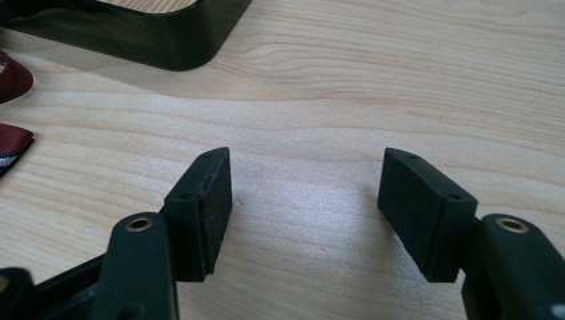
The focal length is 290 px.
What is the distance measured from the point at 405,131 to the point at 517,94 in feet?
0.205

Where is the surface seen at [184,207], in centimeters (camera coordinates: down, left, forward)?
(1.1, 2.2, 6.5)

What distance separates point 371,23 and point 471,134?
0.263 feet

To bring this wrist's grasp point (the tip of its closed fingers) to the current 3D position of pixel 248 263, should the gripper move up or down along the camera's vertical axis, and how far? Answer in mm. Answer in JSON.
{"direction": "down", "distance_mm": 29}

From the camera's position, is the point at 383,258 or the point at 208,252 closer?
the point at 208,252

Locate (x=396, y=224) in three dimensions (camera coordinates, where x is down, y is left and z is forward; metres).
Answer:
(0.019, -0.033, 0.085)

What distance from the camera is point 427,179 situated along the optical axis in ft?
0.237

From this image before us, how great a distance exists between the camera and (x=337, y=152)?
4.76 inches

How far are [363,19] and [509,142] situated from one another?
0.096 metres

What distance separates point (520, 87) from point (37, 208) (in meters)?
0.217

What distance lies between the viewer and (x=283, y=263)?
100 mm

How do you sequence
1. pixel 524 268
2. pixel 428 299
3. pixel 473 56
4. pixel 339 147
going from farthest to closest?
pixel 473 56, pixel 339 147, pixel 428 299, pixel 524 268

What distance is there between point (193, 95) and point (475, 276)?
12.3cm

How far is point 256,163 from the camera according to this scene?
118mm

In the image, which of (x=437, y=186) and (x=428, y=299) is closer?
(x=437, y=186)

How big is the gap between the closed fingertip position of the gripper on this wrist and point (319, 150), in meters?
0.015

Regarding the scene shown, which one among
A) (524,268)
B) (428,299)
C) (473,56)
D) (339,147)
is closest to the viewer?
(524,268)

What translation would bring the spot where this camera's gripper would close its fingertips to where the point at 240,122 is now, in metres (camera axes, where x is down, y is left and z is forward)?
(-0.023, 0.027, 0.015)

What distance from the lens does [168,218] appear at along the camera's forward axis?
0.066 metres

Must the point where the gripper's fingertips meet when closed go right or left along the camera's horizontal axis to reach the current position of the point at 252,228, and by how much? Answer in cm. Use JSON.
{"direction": "left", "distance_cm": 2.0}

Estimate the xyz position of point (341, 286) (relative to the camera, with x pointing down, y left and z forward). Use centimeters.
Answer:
(4.2, -2.0, 9.7)

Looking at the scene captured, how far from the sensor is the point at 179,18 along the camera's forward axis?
0.117 metres

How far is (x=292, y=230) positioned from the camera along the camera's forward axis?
0.105 metres

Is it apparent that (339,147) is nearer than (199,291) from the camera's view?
No

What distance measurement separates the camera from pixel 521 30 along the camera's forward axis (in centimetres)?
15.9

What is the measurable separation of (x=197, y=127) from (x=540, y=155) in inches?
5.77

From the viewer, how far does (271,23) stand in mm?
160
